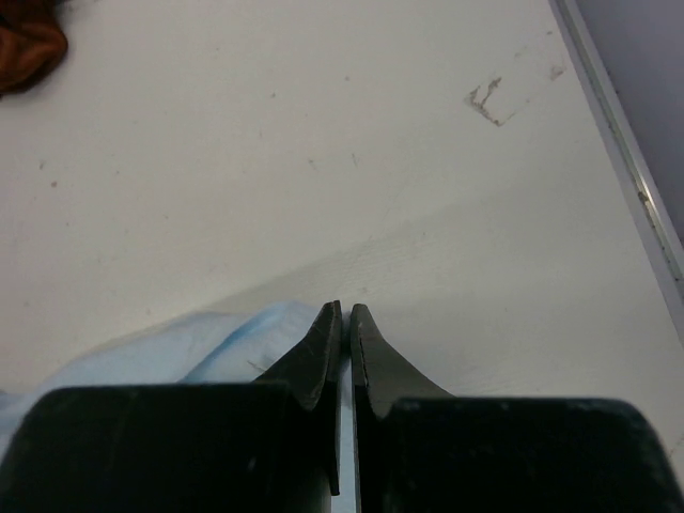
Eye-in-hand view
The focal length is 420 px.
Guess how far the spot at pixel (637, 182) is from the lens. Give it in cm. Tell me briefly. Roughly 39.4 cm from the viewpoint.
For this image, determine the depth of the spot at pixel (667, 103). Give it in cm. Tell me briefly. 37.3 cm.
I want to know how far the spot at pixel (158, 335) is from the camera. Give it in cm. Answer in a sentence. The depth is 39.2 cm.
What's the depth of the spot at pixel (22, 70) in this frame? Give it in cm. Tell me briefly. Roughly 42.1 cm from the viewpoint.
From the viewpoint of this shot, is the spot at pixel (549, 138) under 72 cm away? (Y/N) Y
